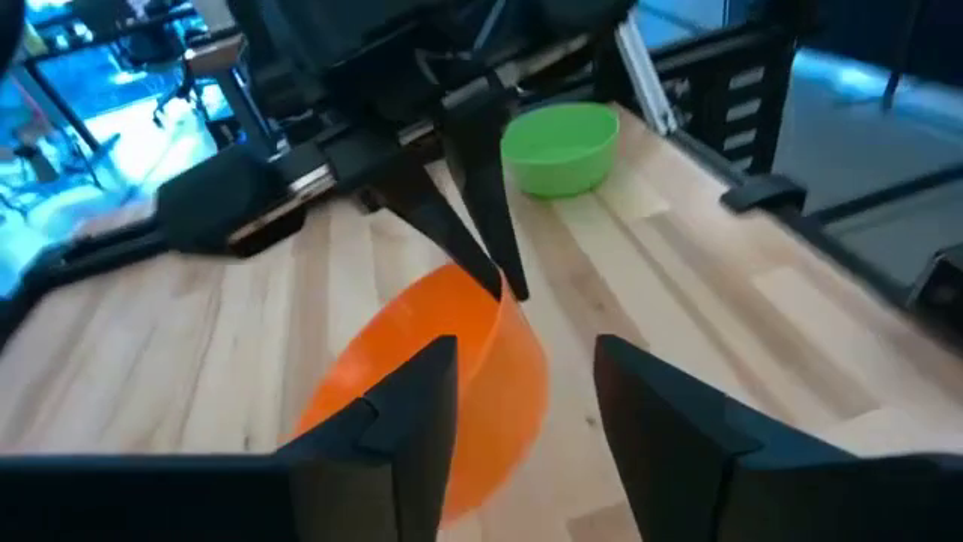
Q1. how far do the fingers have to go forward to get to the orange bowl at pixel [446, 306]
Options: 9 inches | 4 inches | 20 inches
A1. 4 inches

Q2. is the green bowl at pixel [560, 142] more right than the gripper fingers
Options: No | Yes
A2. Yes

Q3. Estimate how much forward motion is left before the fingertips draw even with the green bowl at pixel [560, 142].
Options: 17 inches | 36 inches
A3. 17 inches

Q4. Are you pointing at the orange bowl at pixel [446, 306] closely enough that the miss is under 0.9 inches?
Options: Yes | No
A4. No

Q5. How should the TCP move vertically in its camera image, up or down, to point straight at the green bowl at pixel [560, 142]?
Options: up | down
A5. up

